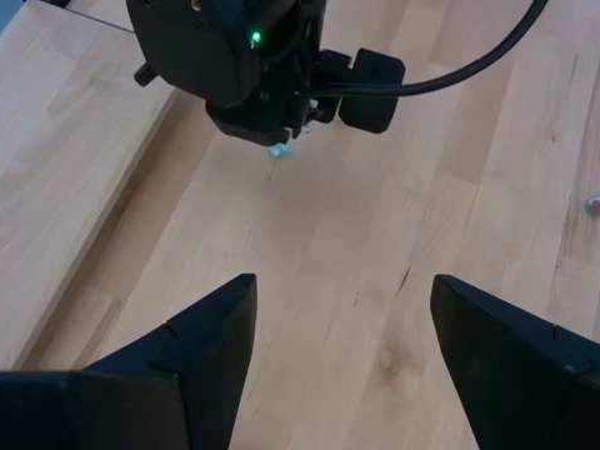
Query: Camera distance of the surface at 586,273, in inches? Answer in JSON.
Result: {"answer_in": 15.6}
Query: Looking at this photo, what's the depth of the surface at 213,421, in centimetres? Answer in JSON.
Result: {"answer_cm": 7.5}
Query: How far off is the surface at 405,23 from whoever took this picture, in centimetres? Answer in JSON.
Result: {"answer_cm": 48.7}
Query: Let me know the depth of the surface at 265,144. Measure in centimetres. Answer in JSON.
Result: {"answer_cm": 27.1}
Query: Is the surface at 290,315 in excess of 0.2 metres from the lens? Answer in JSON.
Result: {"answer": true}
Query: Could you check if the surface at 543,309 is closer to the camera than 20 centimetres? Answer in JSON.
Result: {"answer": false}
